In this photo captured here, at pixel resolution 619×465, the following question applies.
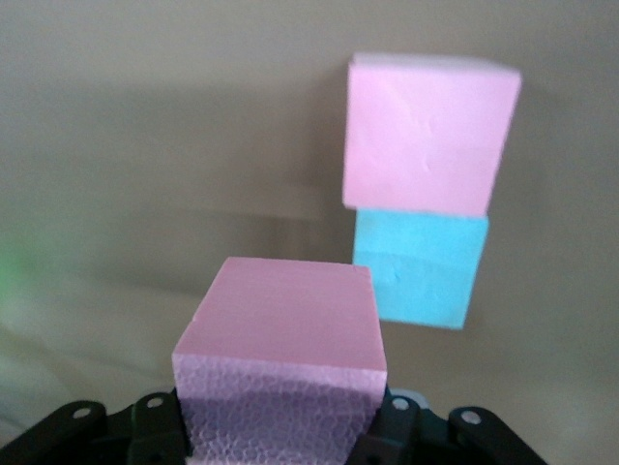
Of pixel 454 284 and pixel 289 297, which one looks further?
pixel 454 284

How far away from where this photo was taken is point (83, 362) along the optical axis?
358 millimetres

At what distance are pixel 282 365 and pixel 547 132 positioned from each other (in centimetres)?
18.5

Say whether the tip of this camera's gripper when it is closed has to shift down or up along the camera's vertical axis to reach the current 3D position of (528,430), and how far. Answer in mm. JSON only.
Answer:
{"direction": "down", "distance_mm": 97}

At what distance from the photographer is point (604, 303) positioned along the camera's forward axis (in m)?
0.24

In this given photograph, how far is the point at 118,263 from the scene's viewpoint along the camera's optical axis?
0.29 m

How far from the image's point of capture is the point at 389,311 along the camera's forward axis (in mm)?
193

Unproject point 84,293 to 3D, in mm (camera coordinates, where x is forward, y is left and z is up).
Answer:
(309, 189, -47)

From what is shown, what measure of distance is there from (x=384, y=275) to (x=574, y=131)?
4.91 inches

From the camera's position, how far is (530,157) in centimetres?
20.2

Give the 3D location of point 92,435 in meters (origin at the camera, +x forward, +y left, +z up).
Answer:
(0.101, 0.060, -0.054)

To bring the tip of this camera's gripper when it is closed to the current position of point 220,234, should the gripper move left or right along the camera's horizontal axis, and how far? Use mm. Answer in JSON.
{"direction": "left", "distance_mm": 53}

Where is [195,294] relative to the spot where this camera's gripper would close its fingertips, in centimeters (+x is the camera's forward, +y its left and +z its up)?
(12.4, 8.0, 1.7)

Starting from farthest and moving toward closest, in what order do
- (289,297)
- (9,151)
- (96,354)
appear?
(96,354), (9,151), (289,297)

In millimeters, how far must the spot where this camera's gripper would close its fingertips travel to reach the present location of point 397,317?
65

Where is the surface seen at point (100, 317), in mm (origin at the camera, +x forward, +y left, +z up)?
(321, 183, -69)

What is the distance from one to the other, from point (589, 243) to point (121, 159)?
0.966 feet

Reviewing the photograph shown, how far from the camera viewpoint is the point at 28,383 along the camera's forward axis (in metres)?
0.39

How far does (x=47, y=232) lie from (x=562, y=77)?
346 mm

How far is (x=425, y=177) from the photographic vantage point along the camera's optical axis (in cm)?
15.7

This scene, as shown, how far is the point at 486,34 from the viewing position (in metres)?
0.18

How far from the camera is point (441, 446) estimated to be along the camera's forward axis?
10.3 centimetres

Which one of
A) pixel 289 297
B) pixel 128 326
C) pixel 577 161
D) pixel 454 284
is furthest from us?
pixel 128 326

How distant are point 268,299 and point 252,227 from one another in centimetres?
13.1

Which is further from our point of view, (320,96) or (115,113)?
(115,113)

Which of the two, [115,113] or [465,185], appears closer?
[465,185]

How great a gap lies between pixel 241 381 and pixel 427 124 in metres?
0.11
